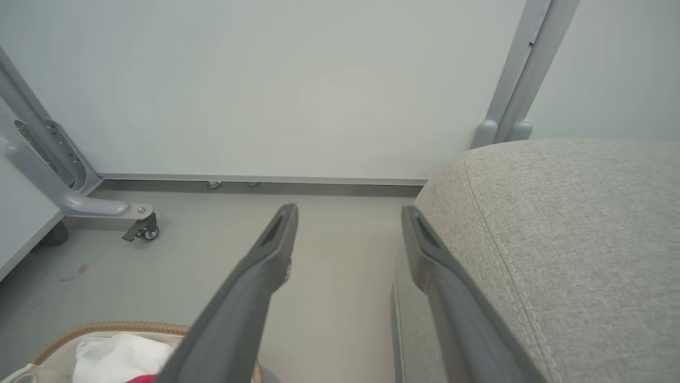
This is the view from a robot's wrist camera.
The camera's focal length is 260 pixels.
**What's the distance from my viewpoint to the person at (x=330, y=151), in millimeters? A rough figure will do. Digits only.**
Not in the image

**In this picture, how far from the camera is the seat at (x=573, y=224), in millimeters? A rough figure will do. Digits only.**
180

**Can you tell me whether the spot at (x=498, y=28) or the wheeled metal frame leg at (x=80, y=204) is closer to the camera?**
spot at (x=498, y=28)

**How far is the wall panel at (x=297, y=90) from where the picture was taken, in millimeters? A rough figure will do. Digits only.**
501

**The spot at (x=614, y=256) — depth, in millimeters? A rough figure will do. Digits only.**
157

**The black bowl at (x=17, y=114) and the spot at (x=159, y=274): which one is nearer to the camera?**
No black bowl in this image

